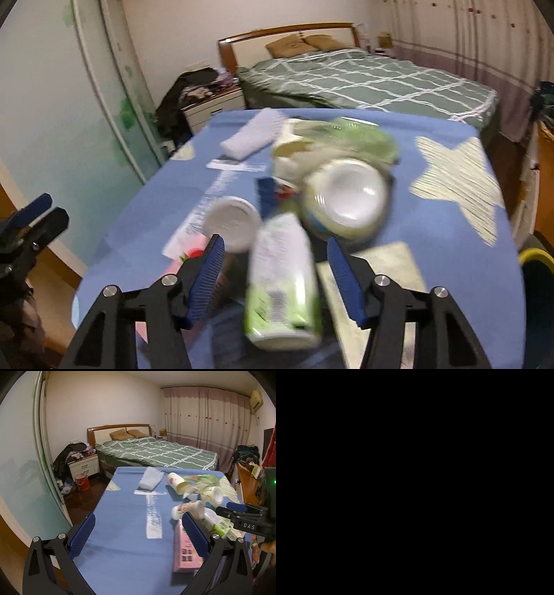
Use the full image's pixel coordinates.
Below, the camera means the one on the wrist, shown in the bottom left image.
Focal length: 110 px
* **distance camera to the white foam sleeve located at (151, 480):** 44 centimetres
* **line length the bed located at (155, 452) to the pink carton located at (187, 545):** 153 centimetres
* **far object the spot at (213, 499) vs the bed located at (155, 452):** The bed located at (155, 452)
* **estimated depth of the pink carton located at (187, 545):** 17 centimetres
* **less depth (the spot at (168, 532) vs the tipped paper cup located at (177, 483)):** The spot at (168, 532)
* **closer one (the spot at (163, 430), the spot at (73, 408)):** The spot at (73, 408)
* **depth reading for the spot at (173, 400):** 245 centimetres
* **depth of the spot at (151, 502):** 35 centimetres
